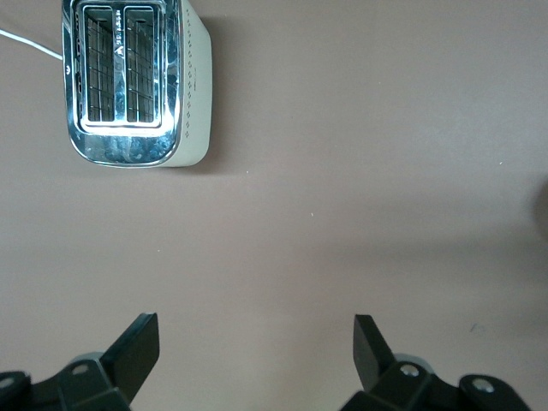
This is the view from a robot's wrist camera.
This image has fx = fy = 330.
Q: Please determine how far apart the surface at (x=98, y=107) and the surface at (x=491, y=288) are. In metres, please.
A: 0.714 metres
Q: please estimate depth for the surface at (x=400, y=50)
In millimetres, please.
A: 561 millimetres
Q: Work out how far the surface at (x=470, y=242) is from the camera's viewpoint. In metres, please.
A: 0.596 metres
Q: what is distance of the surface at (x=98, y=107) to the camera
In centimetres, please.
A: 44.4 centimetres
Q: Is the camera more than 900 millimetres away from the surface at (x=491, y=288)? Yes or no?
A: No
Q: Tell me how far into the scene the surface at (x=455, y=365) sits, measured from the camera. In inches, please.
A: 24.7 inches
